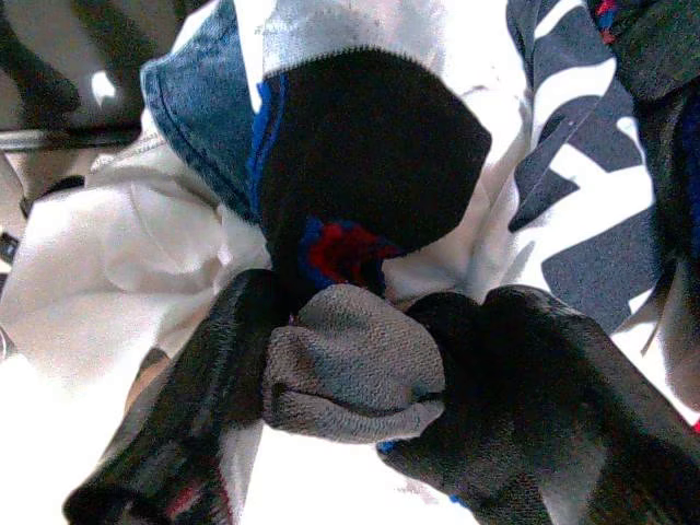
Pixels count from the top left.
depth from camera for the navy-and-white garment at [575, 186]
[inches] 4.6
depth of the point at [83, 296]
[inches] 5.8
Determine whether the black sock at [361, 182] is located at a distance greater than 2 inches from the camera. Yes
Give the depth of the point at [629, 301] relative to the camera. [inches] 4.5
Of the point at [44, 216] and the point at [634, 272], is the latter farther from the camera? No
